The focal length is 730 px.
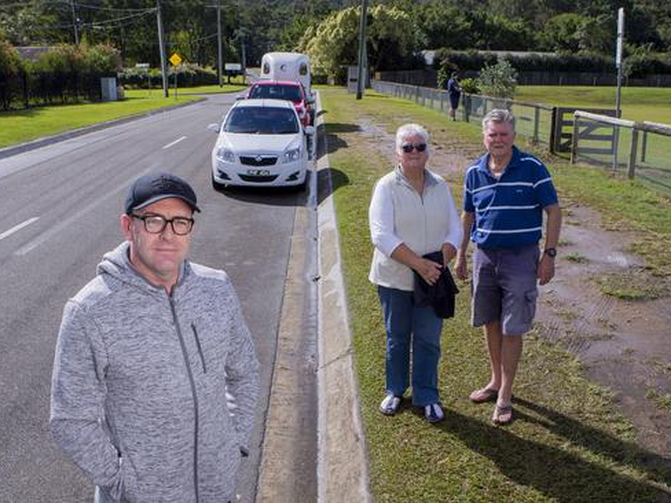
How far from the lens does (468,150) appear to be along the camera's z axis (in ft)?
60.3

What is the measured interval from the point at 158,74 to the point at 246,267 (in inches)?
2865

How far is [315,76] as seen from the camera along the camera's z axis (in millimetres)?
79592

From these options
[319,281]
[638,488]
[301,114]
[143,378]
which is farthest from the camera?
[301,114]

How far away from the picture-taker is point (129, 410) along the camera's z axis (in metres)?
2.36

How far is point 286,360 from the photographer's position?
606cm

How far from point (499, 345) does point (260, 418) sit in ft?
5.58

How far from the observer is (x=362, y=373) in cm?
530

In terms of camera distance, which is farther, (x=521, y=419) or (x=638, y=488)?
(x=521, y=419)

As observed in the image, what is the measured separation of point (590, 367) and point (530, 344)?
60cm

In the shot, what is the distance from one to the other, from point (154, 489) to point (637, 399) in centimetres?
362

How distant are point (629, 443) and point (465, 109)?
79.4 ft

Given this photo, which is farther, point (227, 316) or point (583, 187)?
point (583, 187)

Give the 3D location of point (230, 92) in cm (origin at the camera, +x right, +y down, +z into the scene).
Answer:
(-905, -1367, 6276)

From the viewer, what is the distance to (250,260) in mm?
8989

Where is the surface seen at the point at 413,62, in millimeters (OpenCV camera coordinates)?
(8054, -19595, 75351)

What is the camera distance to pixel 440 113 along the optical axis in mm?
31372

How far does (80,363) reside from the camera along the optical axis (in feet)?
7.38

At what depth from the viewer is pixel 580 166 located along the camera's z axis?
15.9m

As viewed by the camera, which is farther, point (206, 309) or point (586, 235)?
point (586, 235)

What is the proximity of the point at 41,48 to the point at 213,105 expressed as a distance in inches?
1257

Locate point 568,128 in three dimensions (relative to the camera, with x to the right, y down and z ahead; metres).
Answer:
(5.85, -3.09, 18.22)

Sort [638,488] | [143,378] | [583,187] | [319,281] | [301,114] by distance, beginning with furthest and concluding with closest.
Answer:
[301,114]
[583,187]
[319,281]
[638,488]
[143,378]
